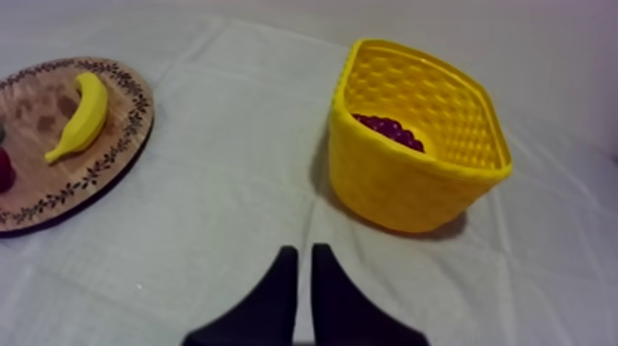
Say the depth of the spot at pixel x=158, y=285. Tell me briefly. Close to 25.0 centimetres.
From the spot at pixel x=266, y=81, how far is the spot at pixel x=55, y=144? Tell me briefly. Just about 28.7 centimetres.
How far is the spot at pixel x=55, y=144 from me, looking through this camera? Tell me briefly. Maybe 31.3 centimetres.
